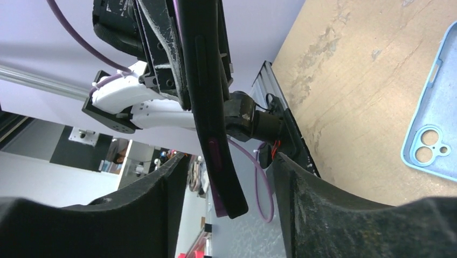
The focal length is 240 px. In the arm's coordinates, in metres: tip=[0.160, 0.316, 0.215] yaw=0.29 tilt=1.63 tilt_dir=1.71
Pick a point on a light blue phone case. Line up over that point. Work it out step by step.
Light blue phone case: at (435, 115)
Spot straight below the gripper: (449, 213)
Error right in the image: about 0.047 m (measured parallel to the ground, though from here the point appears left of the landing spot)
Error up in the image: about 0.078 m
Image right, in the arm's axes = (cos(yaw), sin(yaw)) = (cos(0.29), sin(0.29)) = (0.958, 0.286)
Image up, in the arm's axes = (-sin(yaw), cos(yaw)) = (-0.286, 0.958)
Move = error right * image right + error up * image up = 0.047 * (0.958, 0.286) + 0.078 * (-0.286, 0.958) = (0.023, 0.088) m
Target = tip + move = (0.160, 0.316) + (0.023, 0.088) = (0.183, 0.404) m
Length of the move = sqrt(0.023^2 + 0.088^2) = 0.091 m
Lined up before moving (within 0.02 m)? 0.091 >= 0.02, so no
